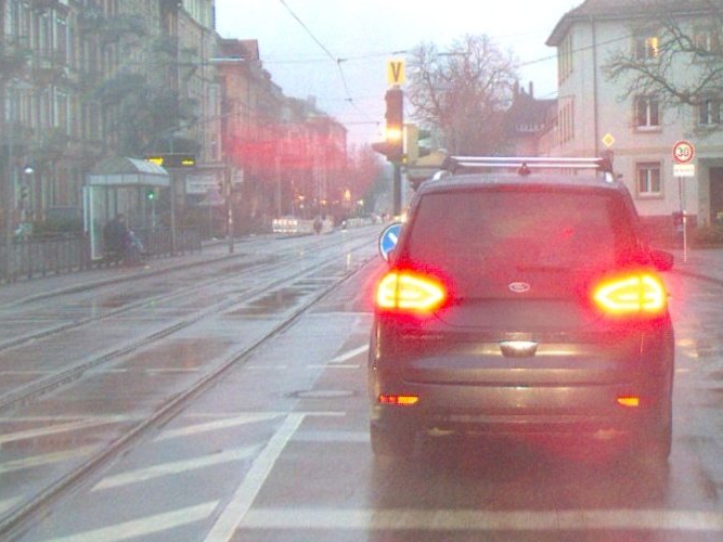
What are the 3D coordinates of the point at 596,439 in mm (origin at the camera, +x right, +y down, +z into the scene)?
(1289, 891, 9614)

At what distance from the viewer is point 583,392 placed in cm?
955

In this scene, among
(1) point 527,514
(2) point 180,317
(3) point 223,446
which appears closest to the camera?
(1) point 527,514

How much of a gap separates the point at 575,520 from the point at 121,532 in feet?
7.63

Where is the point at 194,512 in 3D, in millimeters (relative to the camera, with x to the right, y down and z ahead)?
(-828, 1160, 9126)

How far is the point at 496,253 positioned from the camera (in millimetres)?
9693

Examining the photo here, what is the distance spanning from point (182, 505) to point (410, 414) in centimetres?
130

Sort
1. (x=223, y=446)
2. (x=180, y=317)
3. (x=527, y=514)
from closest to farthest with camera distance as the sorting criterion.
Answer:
(x=527, y=514) < (x=223, y=446) < (x=180, y=317)

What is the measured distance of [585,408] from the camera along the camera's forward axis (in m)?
9.58

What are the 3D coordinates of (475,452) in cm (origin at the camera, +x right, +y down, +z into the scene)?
(63, 96, 971)

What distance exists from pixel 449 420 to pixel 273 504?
1.02 metres

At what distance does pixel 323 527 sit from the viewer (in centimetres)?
949

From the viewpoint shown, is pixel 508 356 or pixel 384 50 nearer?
pixel 508 356

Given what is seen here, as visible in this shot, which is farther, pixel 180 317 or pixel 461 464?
pixel 180 317

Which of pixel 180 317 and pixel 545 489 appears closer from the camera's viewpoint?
pixel 545 489

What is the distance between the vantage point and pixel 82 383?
28002 millimetres

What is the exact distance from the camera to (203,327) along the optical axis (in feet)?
88.9

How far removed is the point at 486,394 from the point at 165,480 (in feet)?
6.38

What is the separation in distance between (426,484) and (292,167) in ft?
61.2

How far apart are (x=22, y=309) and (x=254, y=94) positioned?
15.5 feet

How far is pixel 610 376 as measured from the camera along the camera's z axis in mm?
9614

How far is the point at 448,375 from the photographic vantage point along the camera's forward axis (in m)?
9.66

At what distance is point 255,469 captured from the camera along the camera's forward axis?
10343mm
